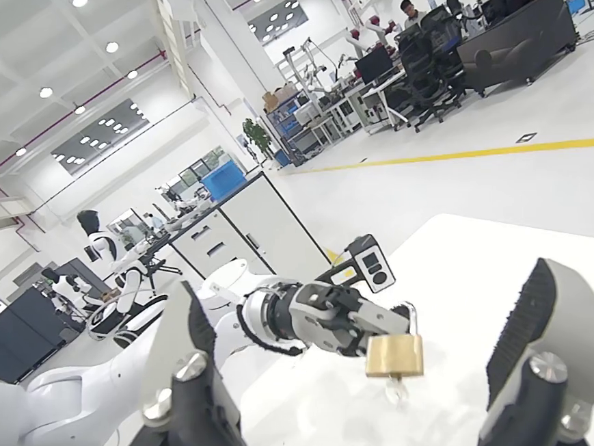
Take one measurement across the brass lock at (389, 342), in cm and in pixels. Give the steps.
Actual size ≈ 4.7 cm
Opposite edges: (367, 344), (422, 341)
Size in pixels = √((422 - 367)² + (344 - 341)²) = 55 px
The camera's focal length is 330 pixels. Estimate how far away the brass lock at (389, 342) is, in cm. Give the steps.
Depth = focal length · actual size / size in pixels = 330 · 4.7 / 55 = 28.2 cm
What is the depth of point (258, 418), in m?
0.592
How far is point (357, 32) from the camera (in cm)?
571.5
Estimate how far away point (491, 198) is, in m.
2.017
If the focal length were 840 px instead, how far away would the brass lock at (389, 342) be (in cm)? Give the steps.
Depth = focal length · actual size / size in pixels = 840 · 4.7 / 55 = 71.8 cm
